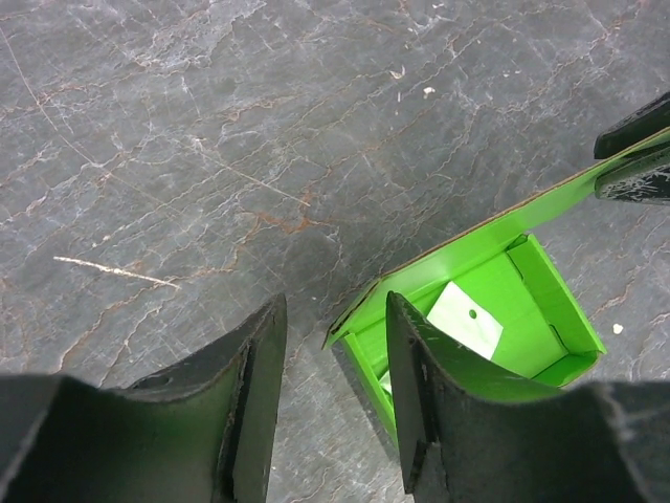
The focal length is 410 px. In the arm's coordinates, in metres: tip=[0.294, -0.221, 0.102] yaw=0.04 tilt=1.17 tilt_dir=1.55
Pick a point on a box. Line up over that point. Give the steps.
Box: at (523, 304)
Where the gripper would land: (314, 332)
Error right in the image ≈ 0.131 m
Error up in the image ≈ 0.018 m
Image right, in the arm's axes = (cos(yaw), sin(yaw)) = (cos(0.04), sin(0.04)) = (0.999, 0.040)
Image up, in the arm's axes = (-sin(yaw), cos(yaw)) = (-0.040, 0.999)
Move = error right × image right + error up × image up = 0.131 × (0.999, 0.040) + 0.018 × (-0.040, 0.999) = (0.130, 0.023) m
Target = tip + move = (0.294, -0.221) + (0.130, 0.023) = (0.424, -0.198) m
Distance to move = √(0.130² + 0.023²) = 0.132 m
Lined up already (within 0.02 m)? 0.132 ≥ 0.02, so no
